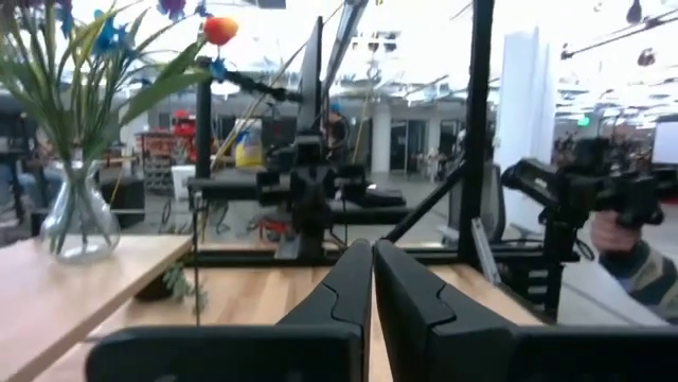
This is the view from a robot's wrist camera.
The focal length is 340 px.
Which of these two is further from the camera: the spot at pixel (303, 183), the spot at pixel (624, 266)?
The spot at pixel (624, 266).

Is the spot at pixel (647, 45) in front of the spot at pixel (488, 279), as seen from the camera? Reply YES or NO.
NO.

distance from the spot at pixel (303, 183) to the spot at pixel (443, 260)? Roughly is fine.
~398 mm.

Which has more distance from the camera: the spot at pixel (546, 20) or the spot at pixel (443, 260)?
The spot at pixel (546, 20).

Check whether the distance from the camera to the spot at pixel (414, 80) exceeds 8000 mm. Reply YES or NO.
NO.

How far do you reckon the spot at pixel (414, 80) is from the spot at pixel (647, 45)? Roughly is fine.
~2540 mm.

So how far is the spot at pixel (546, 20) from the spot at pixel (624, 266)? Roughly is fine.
~3589 mm.

